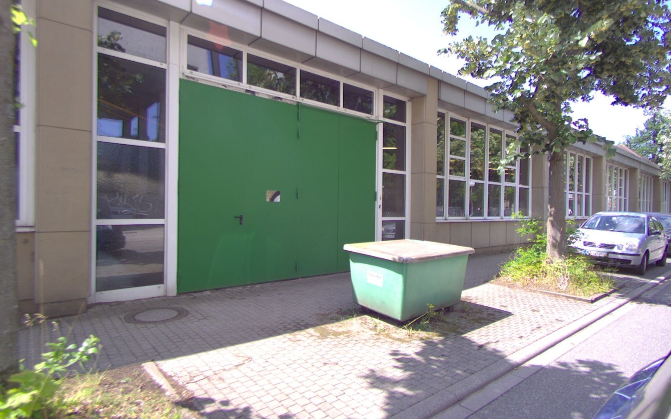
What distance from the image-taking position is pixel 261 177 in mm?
6906

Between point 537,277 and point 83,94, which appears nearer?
point 83,94

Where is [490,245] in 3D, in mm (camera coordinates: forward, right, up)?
(12361, 5132, -1153)

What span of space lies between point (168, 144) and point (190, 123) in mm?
496

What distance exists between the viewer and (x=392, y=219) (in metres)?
9.34

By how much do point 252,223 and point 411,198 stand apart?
458cm

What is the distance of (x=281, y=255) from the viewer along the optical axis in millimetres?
7189

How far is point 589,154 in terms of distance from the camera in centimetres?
1893

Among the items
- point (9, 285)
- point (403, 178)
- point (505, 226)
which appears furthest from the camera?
point (505, 226)

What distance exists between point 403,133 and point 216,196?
5.70 meters

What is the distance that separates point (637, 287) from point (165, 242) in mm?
8829

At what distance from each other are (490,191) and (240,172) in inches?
371

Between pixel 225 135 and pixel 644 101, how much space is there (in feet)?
30.9

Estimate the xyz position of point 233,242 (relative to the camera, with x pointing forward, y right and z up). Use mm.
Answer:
(6528, -1816, -570)

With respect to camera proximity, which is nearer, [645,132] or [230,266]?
[230,266]

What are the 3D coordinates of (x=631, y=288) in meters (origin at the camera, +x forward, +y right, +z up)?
(7.31, 5.73, -1.48)

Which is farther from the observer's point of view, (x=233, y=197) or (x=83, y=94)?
(x=233, y=197)

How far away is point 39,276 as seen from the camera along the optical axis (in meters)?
4.39

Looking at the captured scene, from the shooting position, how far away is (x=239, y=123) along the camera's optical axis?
259 inches

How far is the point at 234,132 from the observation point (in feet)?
21.4

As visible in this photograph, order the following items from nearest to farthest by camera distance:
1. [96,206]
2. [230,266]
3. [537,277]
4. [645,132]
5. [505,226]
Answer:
1. [96,206]
2. [230,266]
3. [537,277]
4. [505,226]
5. [645,132]

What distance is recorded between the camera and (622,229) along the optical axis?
968 cm

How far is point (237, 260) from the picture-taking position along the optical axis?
21.7ft
